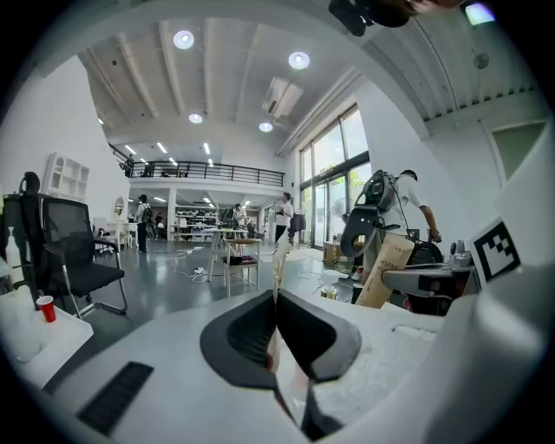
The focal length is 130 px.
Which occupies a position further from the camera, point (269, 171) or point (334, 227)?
point (269, 171)

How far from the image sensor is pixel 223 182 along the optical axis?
506.3cm

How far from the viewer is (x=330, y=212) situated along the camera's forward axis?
372.7cm

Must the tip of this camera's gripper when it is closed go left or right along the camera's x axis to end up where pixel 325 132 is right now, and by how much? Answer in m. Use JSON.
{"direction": "right", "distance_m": 1.635}

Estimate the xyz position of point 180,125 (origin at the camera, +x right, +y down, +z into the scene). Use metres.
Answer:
(-4.212, -4.323, 4.211)

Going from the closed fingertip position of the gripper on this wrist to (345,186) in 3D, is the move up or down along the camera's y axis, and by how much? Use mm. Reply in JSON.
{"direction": "up", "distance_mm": 1032}

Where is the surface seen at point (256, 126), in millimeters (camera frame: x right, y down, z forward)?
(-919, -4427, 5151)

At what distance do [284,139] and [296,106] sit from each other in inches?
74.99

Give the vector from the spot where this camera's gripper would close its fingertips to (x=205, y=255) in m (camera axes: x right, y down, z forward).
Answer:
(-1.741, 0.741, 2.849)

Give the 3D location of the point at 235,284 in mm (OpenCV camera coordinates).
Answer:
(-560, 833, 1658)

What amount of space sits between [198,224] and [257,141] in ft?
15.015

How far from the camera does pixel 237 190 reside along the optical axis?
5.265m

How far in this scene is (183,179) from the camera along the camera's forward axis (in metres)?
4.508

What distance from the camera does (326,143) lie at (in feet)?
12.443

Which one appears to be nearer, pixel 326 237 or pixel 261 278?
pixel 261 278

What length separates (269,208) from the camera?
6.597 meters

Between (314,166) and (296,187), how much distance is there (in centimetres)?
111.9

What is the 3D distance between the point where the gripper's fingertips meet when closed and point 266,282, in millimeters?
1893

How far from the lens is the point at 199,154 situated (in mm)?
5831

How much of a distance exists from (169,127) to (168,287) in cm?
676.2

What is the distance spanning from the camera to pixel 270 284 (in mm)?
1756

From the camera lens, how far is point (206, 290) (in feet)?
4.493

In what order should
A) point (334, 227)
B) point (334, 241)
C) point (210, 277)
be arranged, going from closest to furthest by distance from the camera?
point (210, 277) < point (334, 241) < point (334, 227)

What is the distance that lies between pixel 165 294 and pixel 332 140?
5.165 metres

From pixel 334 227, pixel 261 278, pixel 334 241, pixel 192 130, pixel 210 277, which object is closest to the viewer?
pixel 210 277

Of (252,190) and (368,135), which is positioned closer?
(368,135)

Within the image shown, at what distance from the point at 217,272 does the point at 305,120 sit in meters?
4.978
